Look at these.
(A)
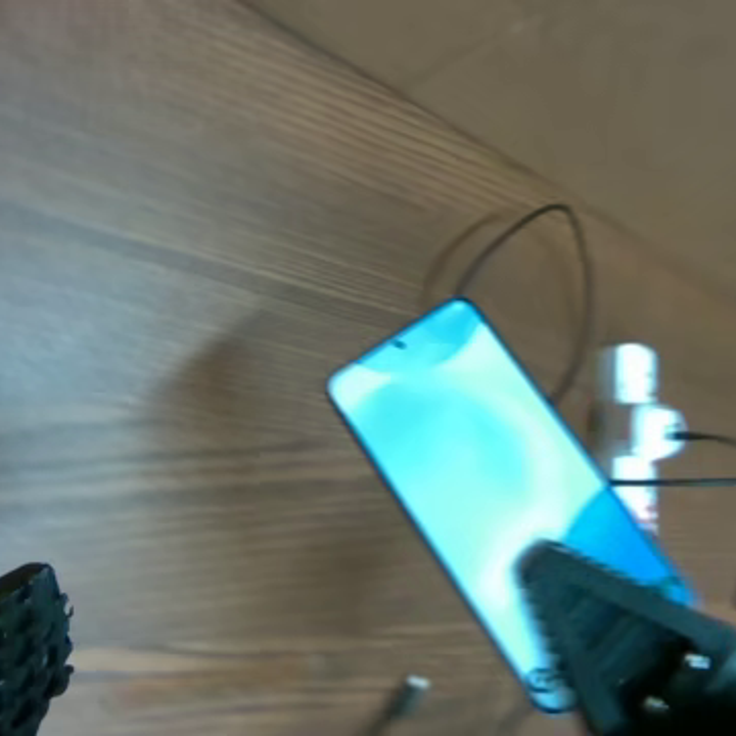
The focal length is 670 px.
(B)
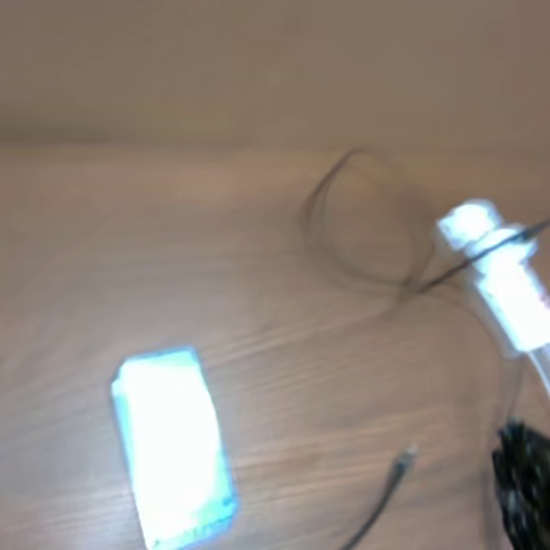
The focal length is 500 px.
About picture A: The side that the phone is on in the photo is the right.
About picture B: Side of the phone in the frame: left.
